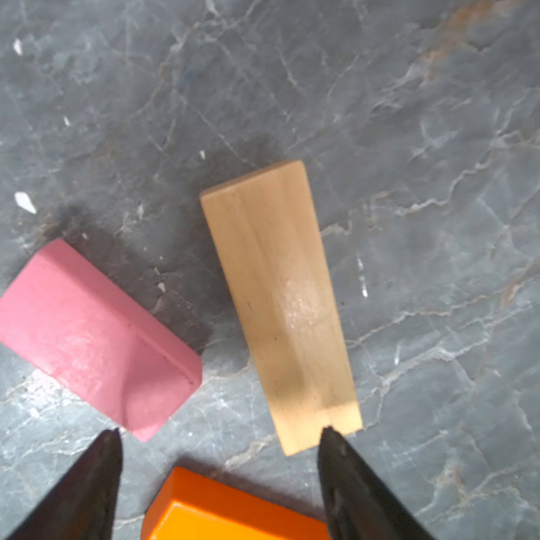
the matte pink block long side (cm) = 6.0
